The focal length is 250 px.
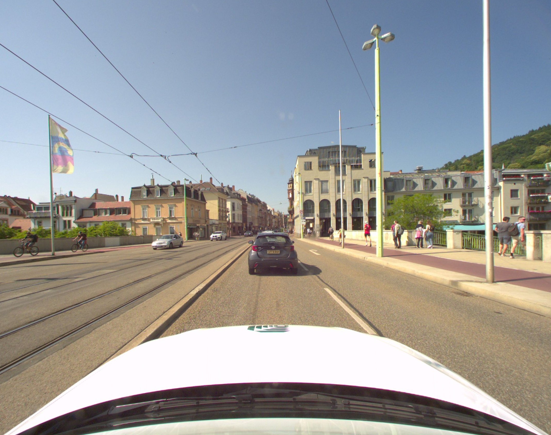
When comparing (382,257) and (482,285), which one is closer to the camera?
(482,285)

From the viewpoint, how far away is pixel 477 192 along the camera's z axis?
4435cm

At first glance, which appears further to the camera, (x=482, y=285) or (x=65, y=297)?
(x=482, y=285)

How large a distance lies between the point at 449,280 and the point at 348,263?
4.96 metres

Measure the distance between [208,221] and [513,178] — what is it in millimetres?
57362

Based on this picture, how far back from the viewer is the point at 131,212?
157 ft

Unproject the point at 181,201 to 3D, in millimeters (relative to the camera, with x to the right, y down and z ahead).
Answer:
(-18048, -2947, 47163)

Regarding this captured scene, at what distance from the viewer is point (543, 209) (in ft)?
142

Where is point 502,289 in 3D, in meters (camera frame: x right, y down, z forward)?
(4.93, 1.55, 5.64)

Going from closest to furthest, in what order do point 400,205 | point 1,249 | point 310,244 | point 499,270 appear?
point 499,270 → point 1,249 → point 310,244 → point 400,205

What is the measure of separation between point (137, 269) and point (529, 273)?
12914mm

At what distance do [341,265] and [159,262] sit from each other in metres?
8.78

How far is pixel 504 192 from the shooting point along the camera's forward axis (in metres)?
43.1

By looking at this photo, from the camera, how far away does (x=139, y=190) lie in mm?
48360

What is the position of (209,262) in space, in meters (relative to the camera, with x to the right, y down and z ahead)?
(-3.15, 2.10, 11.60)

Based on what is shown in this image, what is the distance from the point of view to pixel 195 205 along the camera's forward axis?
52.1 meters

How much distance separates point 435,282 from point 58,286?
1079cm

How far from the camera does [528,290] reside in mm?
5437

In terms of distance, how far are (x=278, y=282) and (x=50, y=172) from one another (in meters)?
19.5

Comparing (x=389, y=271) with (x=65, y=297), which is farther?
(x=389, y=271)

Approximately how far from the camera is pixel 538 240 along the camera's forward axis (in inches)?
385

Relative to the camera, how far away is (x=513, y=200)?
43007mm

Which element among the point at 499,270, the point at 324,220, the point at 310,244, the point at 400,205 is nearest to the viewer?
the point at 499,270
